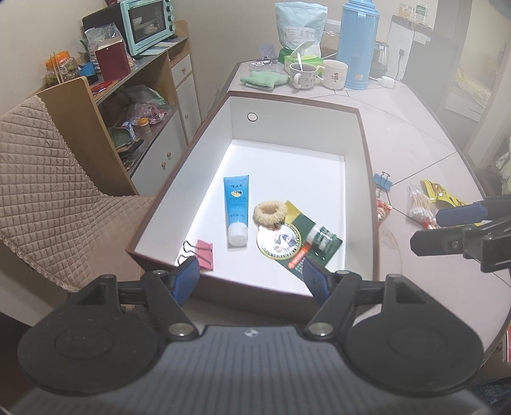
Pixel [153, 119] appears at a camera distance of 1.068 m.
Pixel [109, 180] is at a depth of 0.874 m.
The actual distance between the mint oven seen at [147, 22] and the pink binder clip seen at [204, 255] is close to 1.195 m.
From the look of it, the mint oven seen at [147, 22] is 0.846 m from the camera.
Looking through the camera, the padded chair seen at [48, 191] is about 0.576 m away.
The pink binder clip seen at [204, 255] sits 0.323 m from the camera.
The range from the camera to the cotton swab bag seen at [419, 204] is 0.359 m.
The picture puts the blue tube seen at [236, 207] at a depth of 0.364 m.
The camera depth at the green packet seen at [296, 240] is 0.347 m.
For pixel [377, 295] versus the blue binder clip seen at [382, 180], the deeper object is the blue binder clip seen at [382, 180].
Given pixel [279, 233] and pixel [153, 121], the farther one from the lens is pixel [153, 121].
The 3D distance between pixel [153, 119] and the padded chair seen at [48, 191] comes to 0.650 m.
